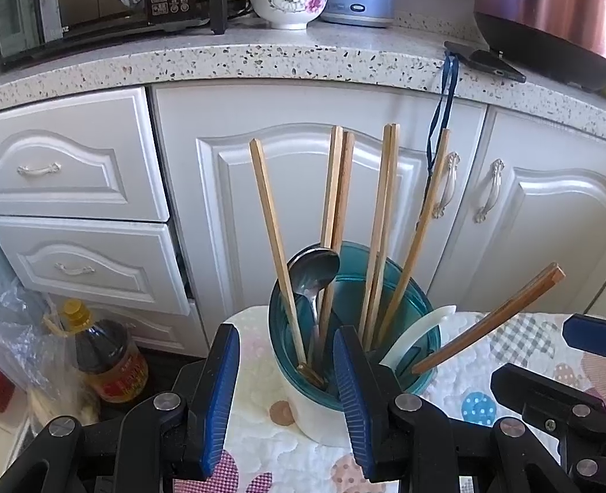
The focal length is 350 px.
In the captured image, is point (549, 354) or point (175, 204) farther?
point (175, 204)

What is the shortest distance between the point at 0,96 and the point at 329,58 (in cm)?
51.0

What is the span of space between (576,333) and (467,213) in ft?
1.251

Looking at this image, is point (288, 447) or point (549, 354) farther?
point (549, 354)

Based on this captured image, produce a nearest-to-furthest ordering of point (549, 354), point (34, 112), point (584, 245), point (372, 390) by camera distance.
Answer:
1. point (372, 390)
2. point (549, 354)
3. point (34, 112)
4. point (584, 245)

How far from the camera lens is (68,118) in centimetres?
40.5

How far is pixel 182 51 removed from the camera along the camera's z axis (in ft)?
1.159

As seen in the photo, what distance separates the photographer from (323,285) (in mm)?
258

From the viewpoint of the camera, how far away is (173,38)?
1.417ft

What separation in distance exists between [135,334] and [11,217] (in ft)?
1.365

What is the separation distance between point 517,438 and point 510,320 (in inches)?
15.44

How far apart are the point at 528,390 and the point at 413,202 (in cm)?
40.9

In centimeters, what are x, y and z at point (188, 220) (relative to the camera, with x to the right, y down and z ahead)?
(-18.3, -4.3, 54.8)

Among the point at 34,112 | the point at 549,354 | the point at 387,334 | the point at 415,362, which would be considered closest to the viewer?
the point at 415,362

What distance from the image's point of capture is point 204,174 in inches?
19.38

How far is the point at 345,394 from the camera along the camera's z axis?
98mm

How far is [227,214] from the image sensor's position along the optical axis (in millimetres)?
537

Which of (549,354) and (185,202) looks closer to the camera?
(549,354)

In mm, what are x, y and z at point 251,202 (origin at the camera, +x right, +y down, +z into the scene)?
(-76, -66, 519)

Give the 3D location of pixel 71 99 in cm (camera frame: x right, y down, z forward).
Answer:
(-32.0, -20.9, 38.7)

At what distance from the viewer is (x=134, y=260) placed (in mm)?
565

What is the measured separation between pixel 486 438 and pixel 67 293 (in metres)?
0.804

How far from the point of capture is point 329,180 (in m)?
0.245
